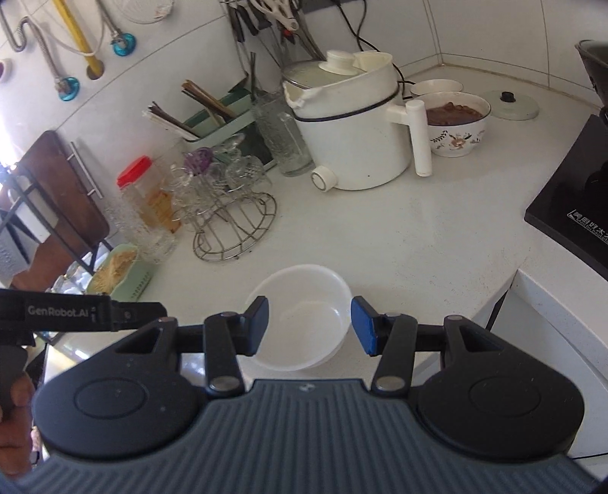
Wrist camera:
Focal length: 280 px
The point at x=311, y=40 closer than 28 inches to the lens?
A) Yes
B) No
A
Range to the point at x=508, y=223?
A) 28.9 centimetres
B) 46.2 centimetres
A
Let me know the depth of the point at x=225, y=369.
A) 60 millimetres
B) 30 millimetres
A
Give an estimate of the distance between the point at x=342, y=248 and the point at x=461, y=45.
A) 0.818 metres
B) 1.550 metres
A
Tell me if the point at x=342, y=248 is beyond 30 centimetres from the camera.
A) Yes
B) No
A
